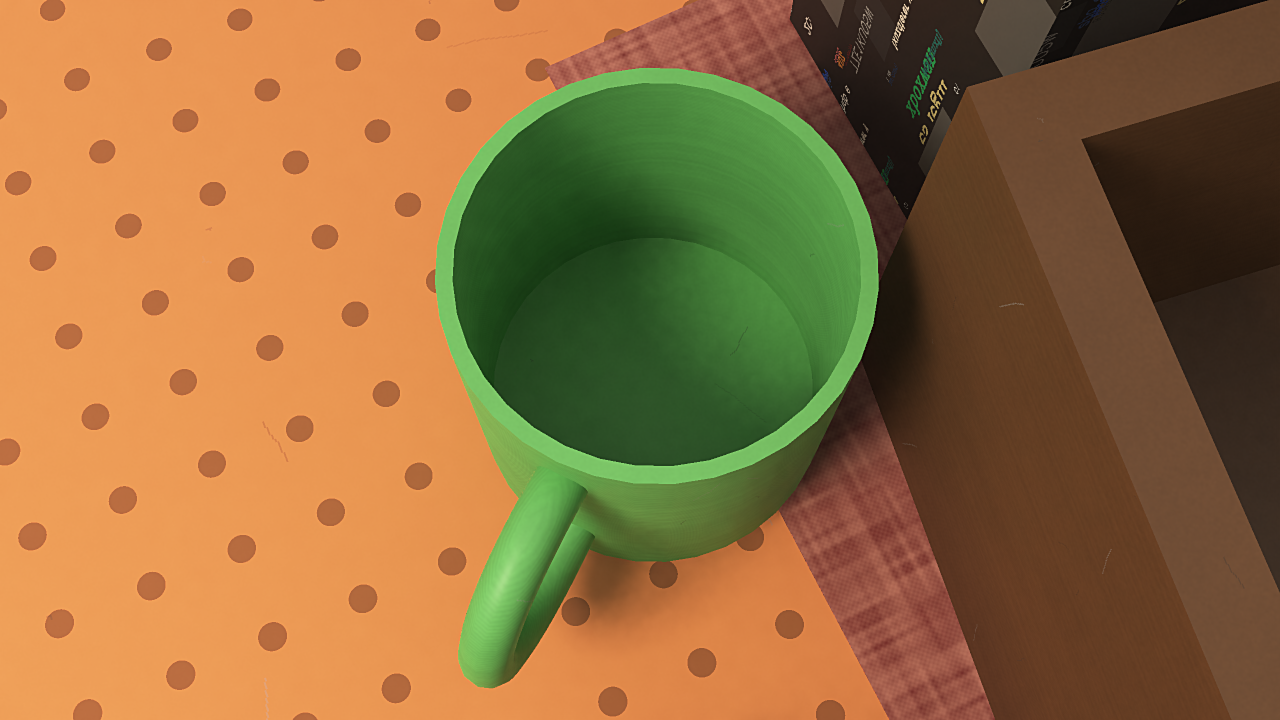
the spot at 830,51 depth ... 337 mm
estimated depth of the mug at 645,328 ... 327 mm
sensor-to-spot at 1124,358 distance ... 204 mm
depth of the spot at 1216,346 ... 327 mm
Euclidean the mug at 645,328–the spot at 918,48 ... 85 mm
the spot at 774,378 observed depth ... 324 mm
